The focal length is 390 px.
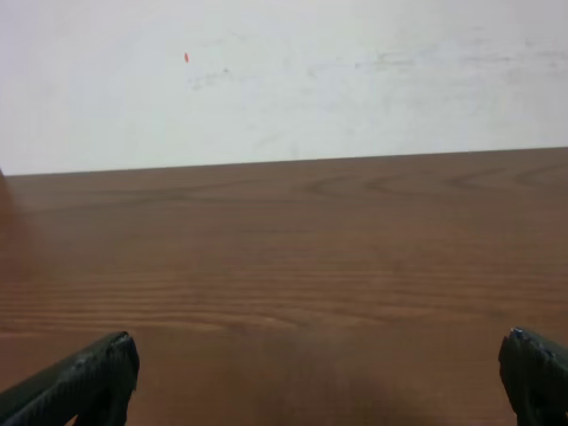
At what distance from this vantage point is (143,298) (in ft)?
1.214

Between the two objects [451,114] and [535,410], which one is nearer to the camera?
[535,410]

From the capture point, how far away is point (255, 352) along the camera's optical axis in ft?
0.989

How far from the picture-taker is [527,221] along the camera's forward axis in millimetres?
405

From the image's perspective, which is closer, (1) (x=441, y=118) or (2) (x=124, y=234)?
(2) (x=124, y=234)

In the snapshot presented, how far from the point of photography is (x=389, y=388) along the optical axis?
0.259m

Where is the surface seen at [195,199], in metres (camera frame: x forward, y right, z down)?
(0.522, -0.115, -0.018)

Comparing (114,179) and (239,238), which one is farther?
(114,179)

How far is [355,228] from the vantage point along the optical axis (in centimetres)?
42.7

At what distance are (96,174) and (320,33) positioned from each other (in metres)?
0.402

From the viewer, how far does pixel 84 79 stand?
0.555 metres

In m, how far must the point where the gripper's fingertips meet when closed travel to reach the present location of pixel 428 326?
0.240

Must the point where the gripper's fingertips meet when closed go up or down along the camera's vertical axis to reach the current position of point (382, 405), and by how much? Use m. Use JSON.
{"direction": "down", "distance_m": 0.095}

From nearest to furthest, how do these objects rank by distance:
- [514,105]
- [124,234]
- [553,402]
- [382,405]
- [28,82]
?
[553,402]
[382,405]
[124,234]
[514,105]
[28,82]

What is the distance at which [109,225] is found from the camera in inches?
19.38

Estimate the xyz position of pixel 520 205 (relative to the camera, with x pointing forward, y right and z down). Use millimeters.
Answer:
(434, 283, -9)

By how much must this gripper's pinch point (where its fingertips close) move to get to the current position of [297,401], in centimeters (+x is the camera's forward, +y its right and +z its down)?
(16.7, 0.2, 9.5)

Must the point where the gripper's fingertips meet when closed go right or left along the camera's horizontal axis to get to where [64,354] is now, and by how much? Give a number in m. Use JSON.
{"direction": "left", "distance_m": 0.184}

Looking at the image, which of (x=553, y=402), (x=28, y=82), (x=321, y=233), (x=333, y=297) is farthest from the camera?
(x=28, y=82)

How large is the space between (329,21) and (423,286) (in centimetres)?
35.5

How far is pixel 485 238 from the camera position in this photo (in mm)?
387

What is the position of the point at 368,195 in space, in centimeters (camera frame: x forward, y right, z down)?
(48.9, 11.0, -2.2)

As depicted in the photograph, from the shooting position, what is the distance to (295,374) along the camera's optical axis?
0.918ft

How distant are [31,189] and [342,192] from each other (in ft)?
1.519

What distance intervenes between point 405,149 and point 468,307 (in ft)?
1.029

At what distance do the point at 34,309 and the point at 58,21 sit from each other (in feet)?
1.213

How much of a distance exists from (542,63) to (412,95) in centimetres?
18.0
